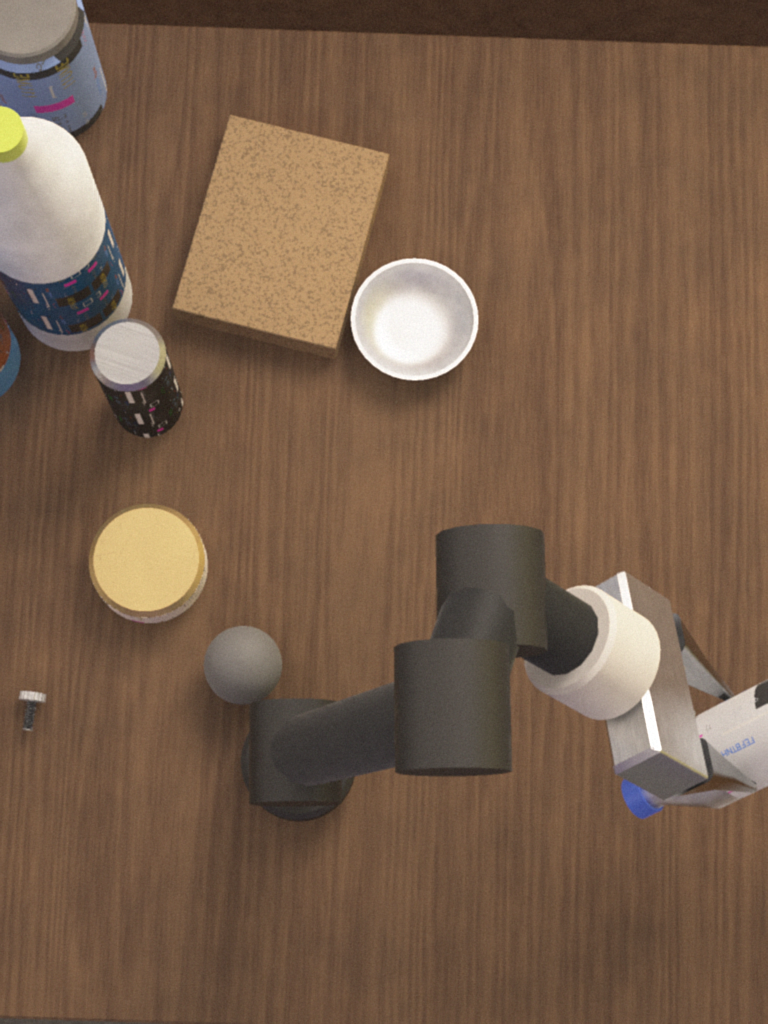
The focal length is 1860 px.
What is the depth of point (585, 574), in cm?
139.3
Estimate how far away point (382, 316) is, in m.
1.43
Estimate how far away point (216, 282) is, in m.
1.41
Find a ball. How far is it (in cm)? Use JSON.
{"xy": [243, 665], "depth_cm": 131.9}
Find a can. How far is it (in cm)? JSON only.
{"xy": [137, 377], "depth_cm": 128.3}
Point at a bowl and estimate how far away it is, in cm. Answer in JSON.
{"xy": [414, 319], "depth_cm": 143.1}
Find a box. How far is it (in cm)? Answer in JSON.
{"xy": [281, 237], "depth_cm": 141.9}
